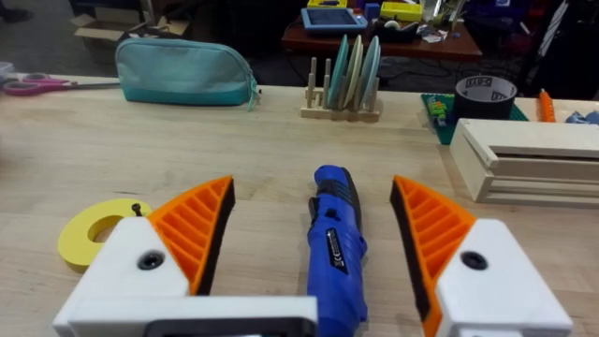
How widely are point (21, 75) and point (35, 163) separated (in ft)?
1.09

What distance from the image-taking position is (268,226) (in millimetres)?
375

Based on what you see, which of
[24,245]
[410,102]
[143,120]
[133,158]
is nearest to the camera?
[24,245]

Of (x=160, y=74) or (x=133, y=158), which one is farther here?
(x=160, y=74)

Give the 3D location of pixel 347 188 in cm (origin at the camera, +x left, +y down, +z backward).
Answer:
(-4.8, 2.8, -37.5)

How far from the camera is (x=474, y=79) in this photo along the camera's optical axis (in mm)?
549

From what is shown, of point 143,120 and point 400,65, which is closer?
point 143,120

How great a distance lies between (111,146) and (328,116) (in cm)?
32.8

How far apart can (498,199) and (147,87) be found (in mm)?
555

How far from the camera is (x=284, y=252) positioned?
348 millimetres

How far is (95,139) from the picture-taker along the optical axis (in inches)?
19.96

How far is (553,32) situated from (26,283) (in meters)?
2.74

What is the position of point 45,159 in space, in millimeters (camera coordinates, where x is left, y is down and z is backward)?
(352, -5, -466)

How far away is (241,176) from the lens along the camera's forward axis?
0.44 m

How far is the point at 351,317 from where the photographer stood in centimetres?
25.6

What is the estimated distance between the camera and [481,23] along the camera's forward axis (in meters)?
2.88

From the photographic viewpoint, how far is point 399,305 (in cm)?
30.4

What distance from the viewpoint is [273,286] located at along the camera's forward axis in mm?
317

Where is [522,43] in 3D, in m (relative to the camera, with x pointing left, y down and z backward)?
(-1.815, -0.993, -2.833)

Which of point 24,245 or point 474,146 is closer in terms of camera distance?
point 24,245

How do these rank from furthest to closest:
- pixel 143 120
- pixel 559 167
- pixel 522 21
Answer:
pixel 522 21
pixel 143 120
pixel 559 167

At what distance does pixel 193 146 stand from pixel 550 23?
2551 millimetres

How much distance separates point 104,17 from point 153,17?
0.43 metres
